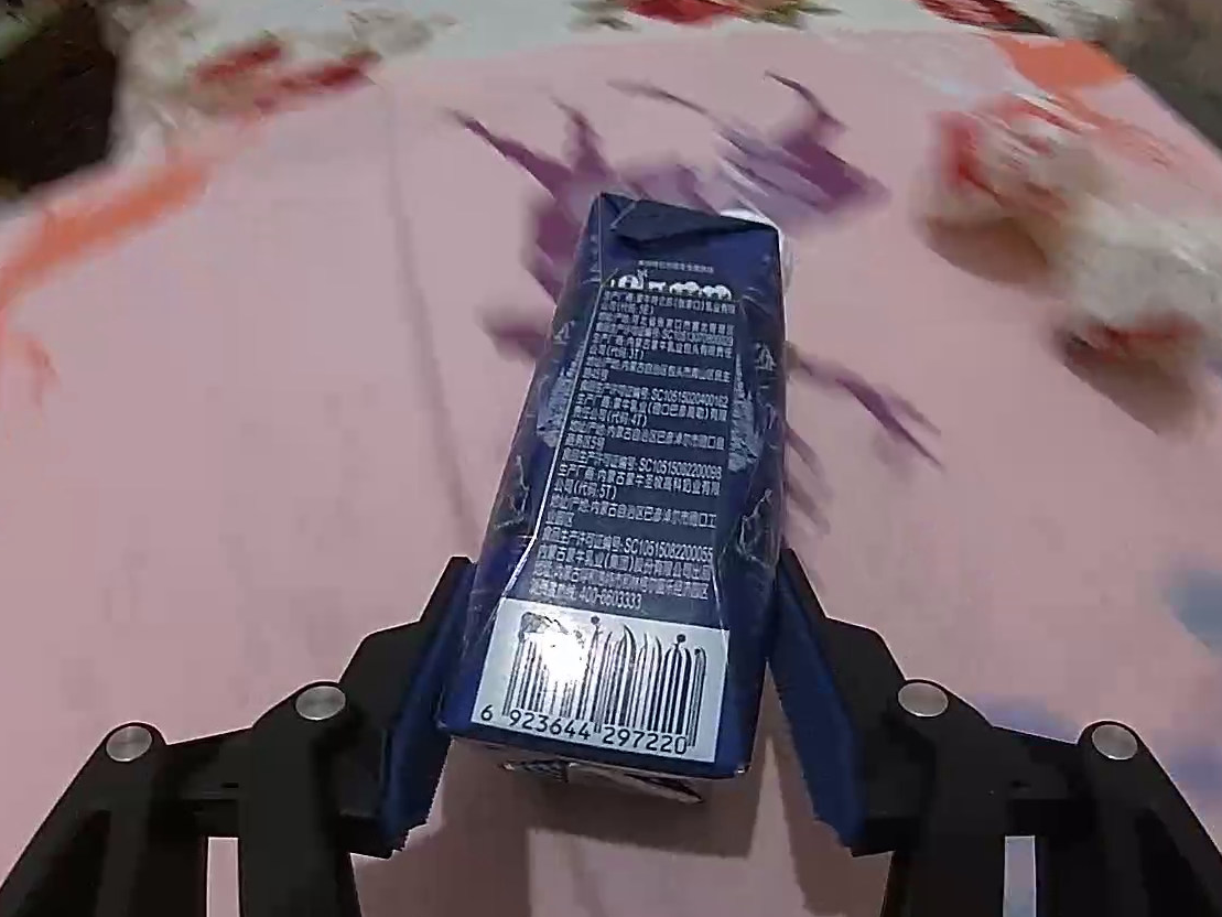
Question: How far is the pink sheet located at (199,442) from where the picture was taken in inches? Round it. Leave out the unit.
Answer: 7

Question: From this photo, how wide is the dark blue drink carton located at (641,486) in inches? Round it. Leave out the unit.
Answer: 2

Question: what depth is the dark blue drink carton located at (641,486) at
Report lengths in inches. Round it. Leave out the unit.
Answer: 4

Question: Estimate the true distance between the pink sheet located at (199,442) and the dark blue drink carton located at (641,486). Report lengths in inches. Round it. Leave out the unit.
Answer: 6

